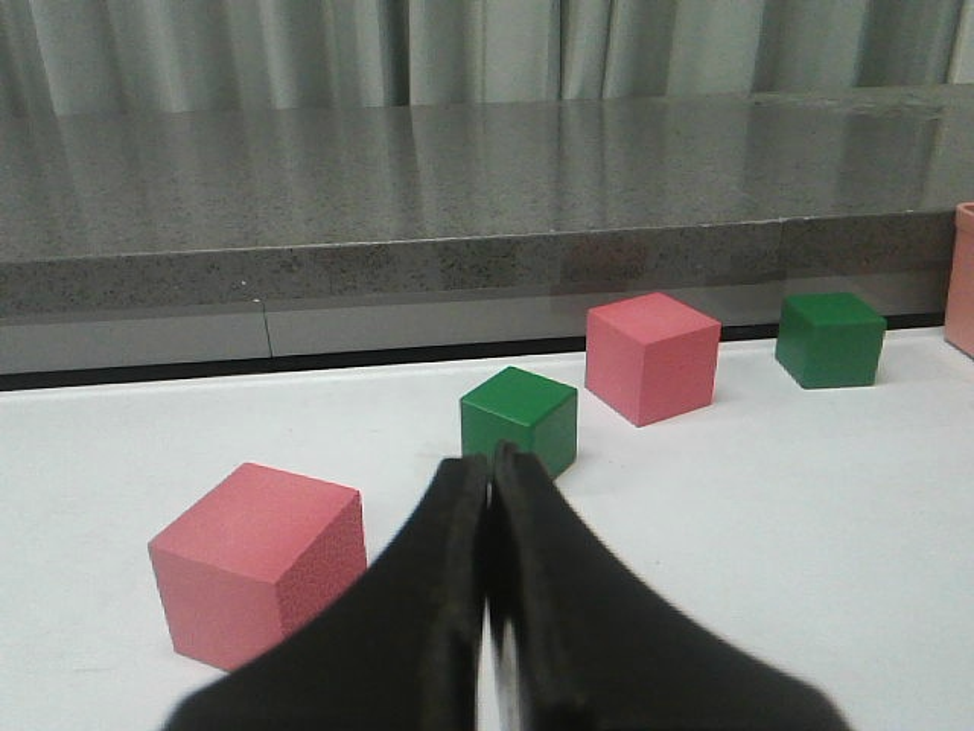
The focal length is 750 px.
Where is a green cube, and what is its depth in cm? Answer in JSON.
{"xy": [830, 335], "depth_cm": 48.3}
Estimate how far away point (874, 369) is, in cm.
49.7
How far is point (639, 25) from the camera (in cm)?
99.9
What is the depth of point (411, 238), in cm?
50.9
